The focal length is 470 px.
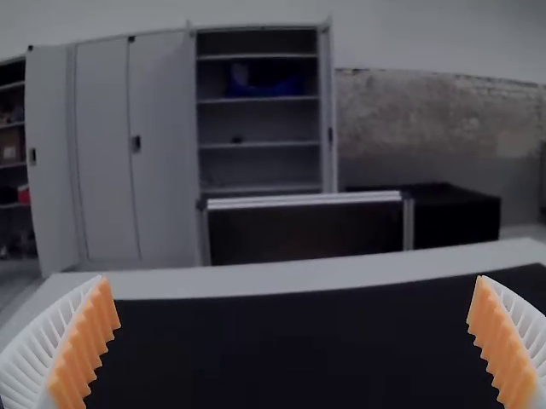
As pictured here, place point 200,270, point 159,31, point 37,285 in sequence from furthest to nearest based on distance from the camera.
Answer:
point 159,31
point 37,285
point 200,270

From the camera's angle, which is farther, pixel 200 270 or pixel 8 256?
pixel 8 256

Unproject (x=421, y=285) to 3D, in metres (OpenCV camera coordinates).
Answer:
(0.254, 0.148, 0.927)

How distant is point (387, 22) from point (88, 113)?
2.692 meters

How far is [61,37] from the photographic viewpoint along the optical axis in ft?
10.748

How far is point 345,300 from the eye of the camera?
86.1cm

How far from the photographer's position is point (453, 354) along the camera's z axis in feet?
2.038

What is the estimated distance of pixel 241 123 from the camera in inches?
148.73

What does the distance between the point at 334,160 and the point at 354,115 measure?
1.006 m

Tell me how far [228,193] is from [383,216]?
218.9cm

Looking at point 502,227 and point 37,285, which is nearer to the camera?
point 37,285

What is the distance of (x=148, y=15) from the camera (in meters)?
3.365

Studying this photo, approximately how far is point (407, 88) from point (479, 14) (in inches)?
46.14

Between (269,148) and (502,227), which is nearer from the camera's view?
(269,148)

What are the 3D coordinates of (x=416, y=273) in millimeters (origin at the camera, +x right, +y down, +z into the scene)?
(269, 138, 1030)

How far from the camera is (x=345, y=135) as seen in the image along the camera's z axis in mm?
4058

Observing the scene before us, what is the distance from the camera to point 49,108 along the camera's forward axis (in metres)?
3.015

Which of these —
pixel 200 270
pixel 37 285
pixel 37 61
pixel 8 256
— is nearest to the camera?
pixel 200 270

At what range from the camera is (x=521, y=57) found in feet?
13.498

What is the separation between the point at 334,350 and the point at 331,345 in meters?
0.017

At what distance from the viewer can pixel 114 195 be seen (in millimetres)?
3410

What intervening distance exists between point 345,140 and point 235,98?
1.069 meters

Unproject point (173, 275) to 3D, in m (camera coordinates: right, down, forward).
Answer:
(-0.290, 0.147, 1.059)
